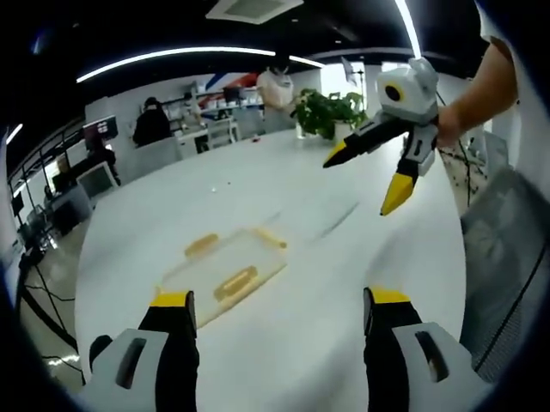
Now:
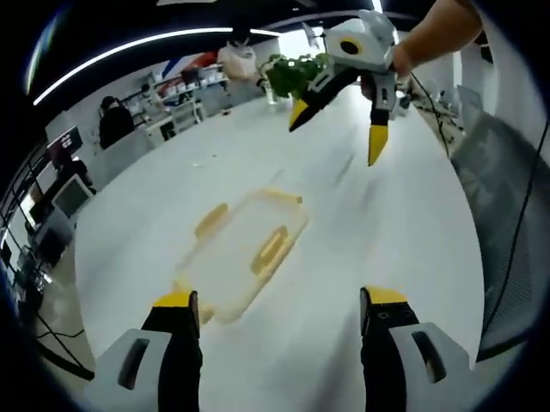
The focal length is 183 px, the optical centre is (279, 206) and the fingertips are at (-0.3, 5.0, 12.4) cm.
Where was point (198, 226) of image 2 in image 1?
[189, 247]
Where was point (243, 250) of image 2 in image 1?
[217, 276]
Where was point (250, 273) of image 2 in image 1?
[213, 298]
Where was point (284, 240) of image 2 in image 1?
[251, 279]
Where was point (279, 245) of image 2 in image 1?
[245, 282]
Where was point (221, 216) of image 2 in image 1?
[210, 244]
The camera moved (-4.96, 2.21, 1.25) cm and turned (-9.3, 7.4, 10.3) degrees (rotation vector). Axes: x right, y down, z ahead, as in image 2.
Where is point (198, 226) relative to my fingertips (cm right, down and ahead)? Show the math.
In image 1: (189, 247)
Lens distortion: too large to triangulate
Depth ~ 20.5 cm
Right of the camera ~ -9.7 cm
Down from the camera ~ 2.4 cm
From the fingertips = (right, down, depth) - fingertips = (-9.7, 2.4, 20.5) - (-0.3, 5.0, 12.4) = (-9.4, -2.6, 8.1) cm
If I closed now, would that point be between the fingertips? no
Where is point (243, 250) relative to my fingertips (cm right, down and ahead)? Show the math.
In image 1: (217, 276)
Lens distortion: too large to triangulate
Depth ~ 21.1 cm
Right of the camera ~ -4.3 cm
Down from the camera ~ 5.2 cm
From the fingertips = (right, down, depth) - fingertips = (-4.3, 5.2, 21.1) - (-0.3, 5.0, 12.4) = (-4.0, 0.2, 8.7) cm
If I closed now, would that point be between the fingertips? no
